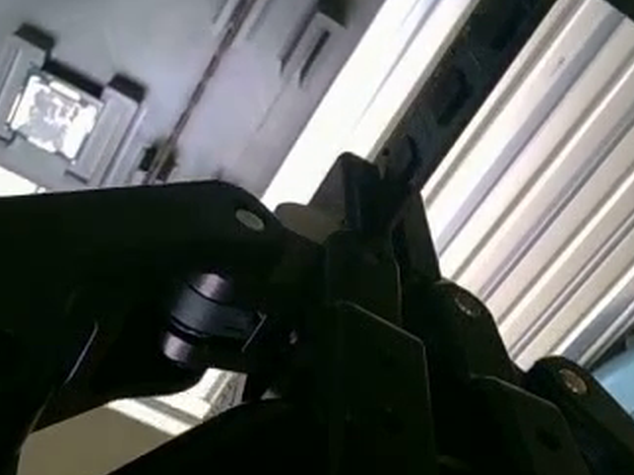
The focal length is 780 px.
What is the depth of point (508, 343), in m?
0.455
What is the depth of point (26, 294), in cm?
7.9
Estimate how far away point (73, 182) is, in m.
0.389
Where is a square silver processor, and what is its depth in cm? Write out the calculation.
Pixel: (54, 117)
Opposite edges: (17, 97), (89, 133)
Span in the image = sqrt((89 - 17)^2 + (133 - 97)^2) = 80 px
True span: about 3.7 cm
Depth = focal length * true span / span in the image = 780 * 3.7 / 80 = 36.1 cm
